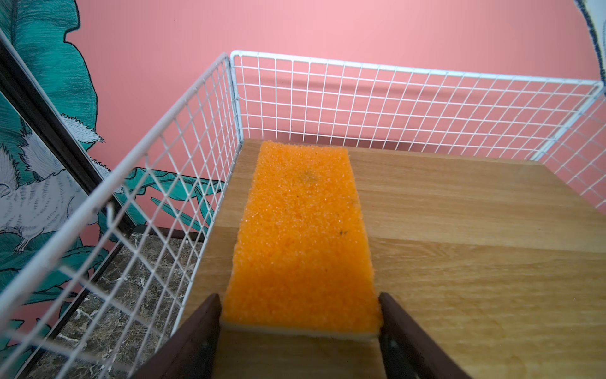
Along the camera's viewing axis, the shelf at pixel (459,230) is 5.7 inches out.
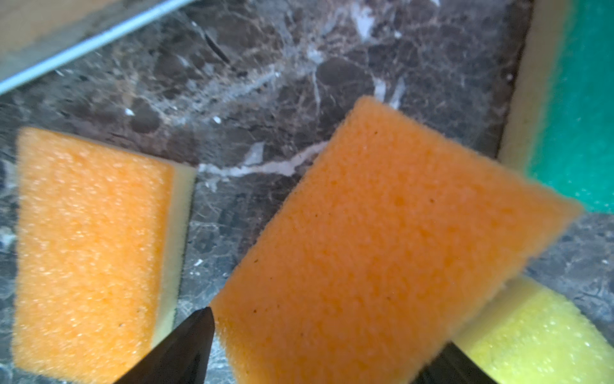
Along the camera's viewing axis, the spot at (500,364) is 3.6 inches out.
